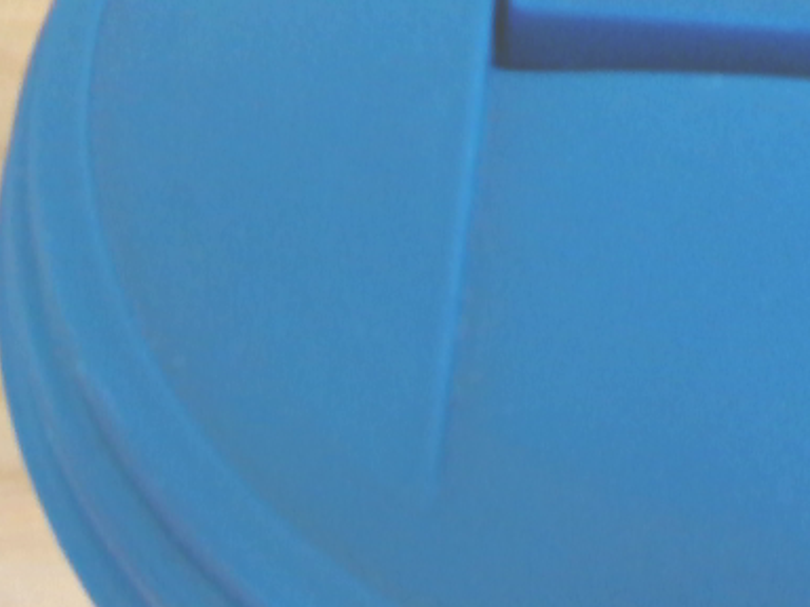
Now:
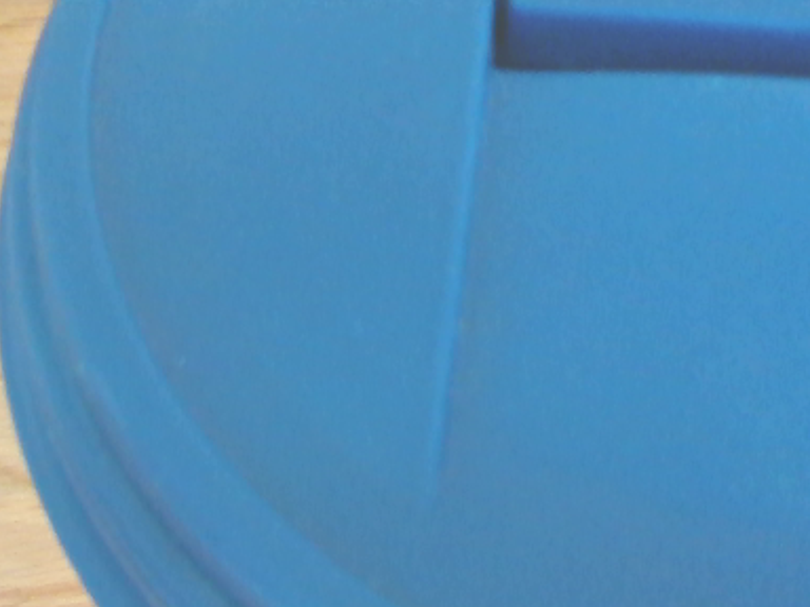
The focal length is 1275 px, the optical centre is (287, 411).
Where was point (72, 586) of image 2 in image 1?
out of view
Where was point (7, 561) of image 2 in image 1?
out of view
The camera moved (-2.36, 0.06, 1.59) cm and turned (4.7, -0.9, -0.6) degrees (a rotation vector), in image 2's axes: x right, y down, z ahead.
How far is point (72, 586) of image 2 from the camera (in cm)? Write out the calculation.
In image 1: out of view, so can't triangulate
Estimated depth ~ 32.5 cm
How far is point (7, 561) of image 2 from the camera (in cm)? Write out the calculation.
In image 1: out of view, so can't triangulate
Estimated depth ~ 32.8 cm
